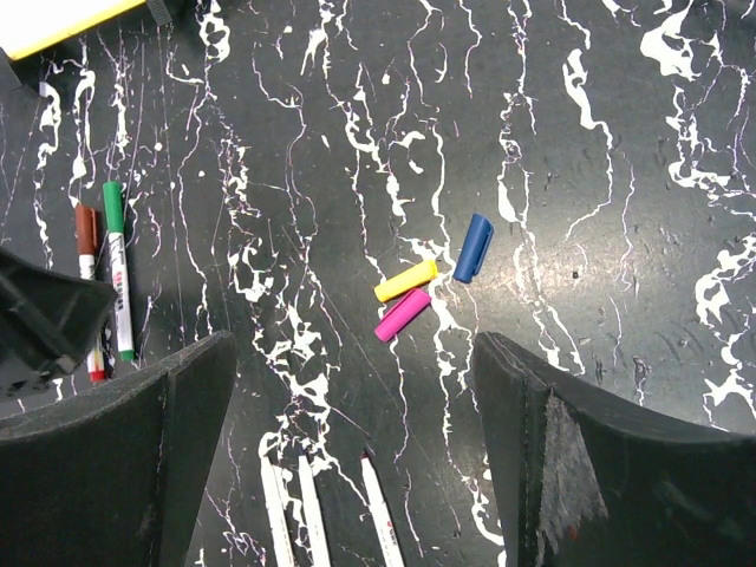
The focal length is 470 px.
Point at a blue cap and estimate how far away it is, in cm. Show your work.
Position in the image: (481, 229)
Endpoints: (463, 281), (485, 217)
Apparent size = √((485 − 463)² + (281 − 217)²) = 68 px
Physical size ≈ 4.1 cm
Distance = focal length × physical size ÷ apparent size = 470 × 4.1 ÷ 68 = 28.3 cm
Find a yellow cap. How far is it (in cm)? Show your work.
Position in the image: (423, 272)
Endpoints: (376, 296), (436, 266)
Apparent size = √((436 − 376)² + (296 − 266)²) = 67 px
Physical size ≈ 4.2 cm
Distance = focal length × physical size ÷ apparent size = 470 × 4.2 ÷ 67 = 29.5 cm
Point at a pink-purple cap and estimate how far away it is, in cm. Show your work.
Position in the image: (416, 300)
Endpoints: (377, 336), (424, 293)
Apparent size = √((424 − 377)² + (336 − 293)²) = 64 px
Physical size ≈ 4.1 cm
Distance = focal length × physical size ÷ apparent size = 470 × 4.1 ÷ 64 = 30.1 cm
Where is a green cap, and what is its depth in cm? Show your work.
Position in the image: (111, 189)
Endpoints: (111, 181), (115, 231)
Apparent size = √((115 − 111)² + (231 − 181)²) = 50 px
Physical size ≈ 4.1 cm
Distance = focal length × physical size ÷ apparent size = 470 × 4.1 ÷ 50 = 38.5 cm
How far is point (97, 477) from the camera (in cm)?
7.2
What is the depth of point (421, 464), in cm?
29.2
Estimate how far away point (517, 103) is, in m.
0.29
